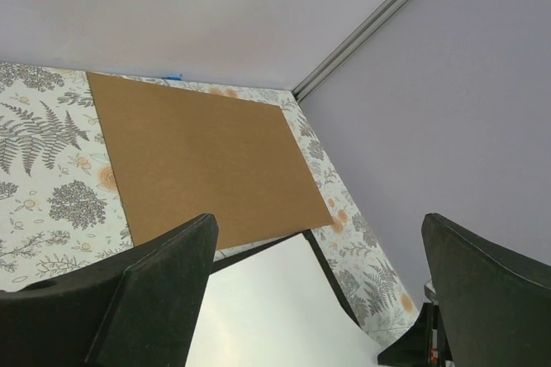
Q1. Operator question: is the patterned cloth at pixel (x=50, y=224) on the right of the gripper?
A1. no

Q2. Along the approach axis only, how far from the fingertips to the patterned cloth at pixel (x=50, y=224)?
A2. 12.1 cm

